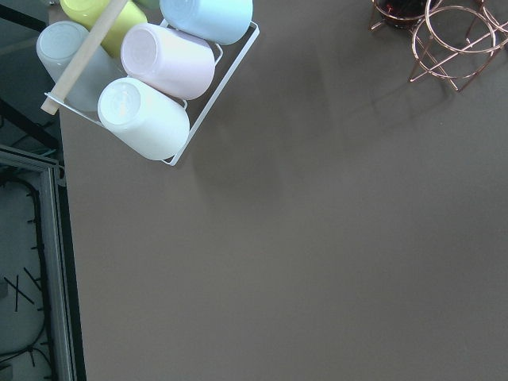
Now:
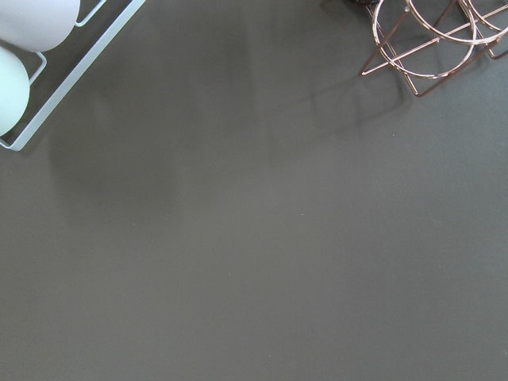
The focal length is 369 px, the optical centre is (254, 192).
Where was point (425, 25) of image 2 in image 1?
[445, 45]
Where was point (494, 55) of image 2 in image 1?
out of view
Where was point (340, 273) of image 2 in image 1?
[408, 232]
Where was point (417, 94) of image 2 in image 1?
[457, 89]
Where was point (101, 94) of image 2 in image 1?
[223, 122]
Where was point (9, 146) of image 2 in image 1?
[169, 163]
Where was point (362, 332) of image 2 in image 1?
[430, 276]
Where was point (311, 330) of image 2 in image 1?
[389, 276]
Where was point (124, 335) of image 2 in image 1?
[253, 284]
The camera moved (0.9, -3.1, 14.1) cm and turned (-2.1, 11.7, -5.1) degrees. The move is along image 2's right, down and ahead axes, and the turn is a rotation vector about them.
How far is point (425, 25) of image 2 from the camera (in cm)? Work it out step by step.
Match in image 1: (445, 45)
Lens distortion: small
Without the rotation = (445, 45) rotated by (2.1, -11.7, 5.1) degrees = (371, 55)
Shift in x = 371 - 425 = -54 px
Pixels from centre = 371 - 254 = 117 px
Depth = (focal length * move right - pixels from centre * move ahead) / shift = (369 * 0.9 - 117 * 14.1) / (-54) = (332.1 - 1649.7) / (-54) = -1317.6 / (-54) = 24.4 cm
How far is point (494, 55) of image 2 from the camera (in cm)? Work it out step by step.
Match in image 1: out of view, so can't triangulate
Depth by eye ~ 36.8 cm
